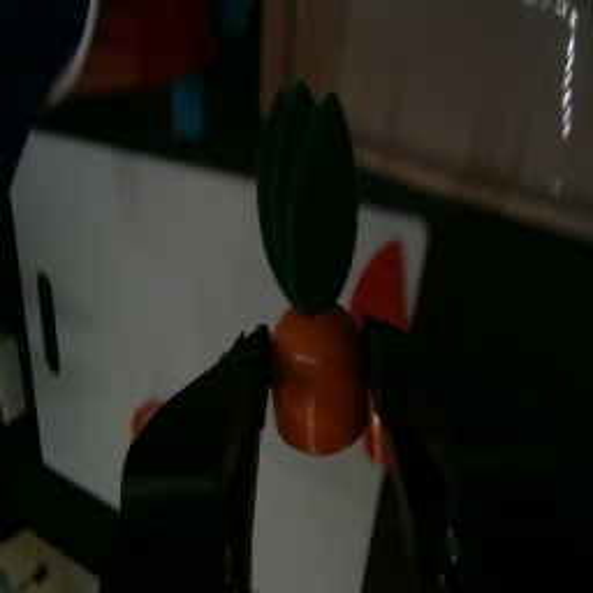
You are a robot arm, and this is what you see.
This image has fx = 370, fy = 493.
Question: Now determine: the spot at pixel (265, 510) or the spot at pixel (325, 262), which is farther from the camera?
Answer: the spot at pixel (265, 510)

Question: Estimate the depth separation of the spot at pixel (343, 49) relative to the spot at pixel (568, 107). (Unit: inches)
Answer: 1.3 inches

Question: Need the camera-distance difference: the spot at pixel (63, 436) minus the spot at pixel (82, 330). (Unit: inches)
Answer: 2.0 inches

